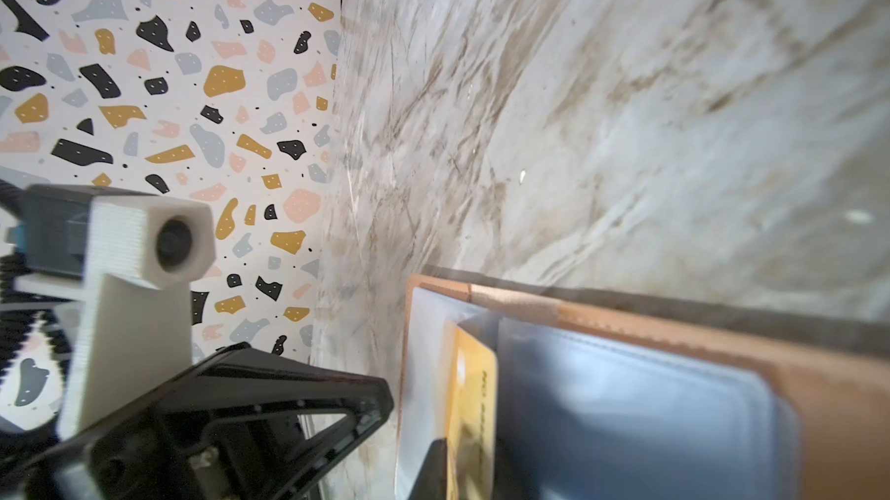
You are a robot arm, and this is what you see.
tool tip to the card at (x=472, y=399), in tool frame
Use centimetres.
right: 0.1 cm / up: 1.7 cm / forward: 0.4 cm
